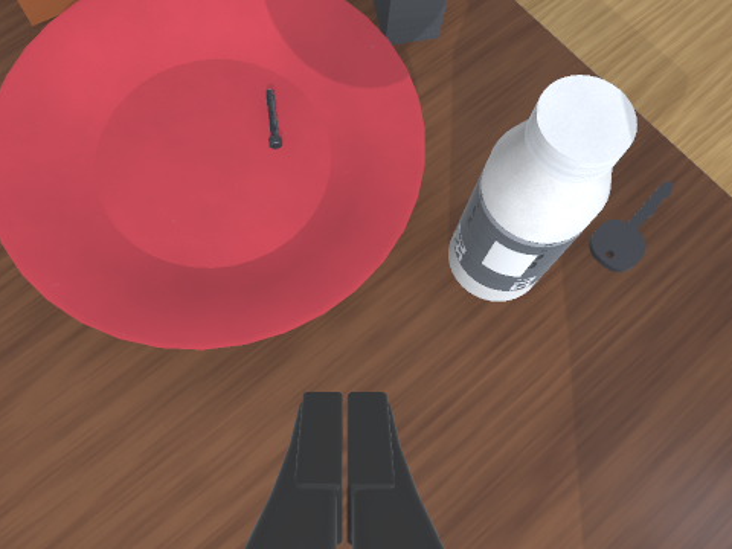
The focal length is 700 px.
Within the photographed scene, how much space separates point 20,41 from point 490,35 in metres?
0.237

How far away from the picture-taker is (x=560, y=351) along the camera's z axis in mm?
307

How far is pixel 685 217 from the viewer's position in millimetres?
332

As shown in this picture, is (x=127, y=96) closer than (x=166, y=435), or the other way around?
(x=166, y=435)

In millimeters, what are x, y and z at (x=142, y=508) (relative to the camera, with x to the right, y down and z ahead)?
(-89, 93, 275)

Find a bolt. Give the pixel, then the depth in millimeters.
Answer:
(275,136), 322 millimeters

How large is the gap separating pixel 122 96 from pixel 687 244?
274 mm

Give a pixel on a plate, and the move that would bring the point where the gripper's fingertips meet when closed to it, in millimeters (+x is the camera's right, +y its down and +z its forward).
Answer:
[191,171], offset (-77, -72, 204)

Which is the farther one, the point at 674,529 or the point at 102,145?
the point at 102,145

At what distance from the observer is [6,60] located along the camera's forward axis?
1.112 ft

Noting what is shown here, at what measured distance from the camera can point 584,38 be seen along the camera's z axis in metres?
1.355

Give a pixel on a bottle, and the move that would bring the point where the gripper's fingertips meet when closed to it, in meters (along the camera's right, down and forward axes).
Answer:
[542,186], offset (0.059, -0.052, 0.108)

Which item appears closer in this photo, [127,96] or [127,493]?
[127,493]

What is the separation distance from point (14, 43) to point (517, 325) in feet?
0.919

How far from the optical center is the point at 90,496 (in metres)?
0.275

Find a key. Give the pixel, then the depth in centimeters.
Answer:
(626, 235), 32.3 centimeters

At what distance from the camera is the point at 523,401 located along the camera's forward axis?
29.8 centimetres

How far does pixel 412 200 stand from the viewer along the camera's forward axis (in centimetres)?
30.0

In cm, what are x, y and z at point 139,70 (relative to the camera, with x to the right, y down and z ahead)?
(-11.0, -9.8, 33.4)

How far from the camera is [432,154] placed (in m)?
0.335

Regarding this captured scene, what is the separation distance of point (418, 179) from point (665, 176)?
0.411ft
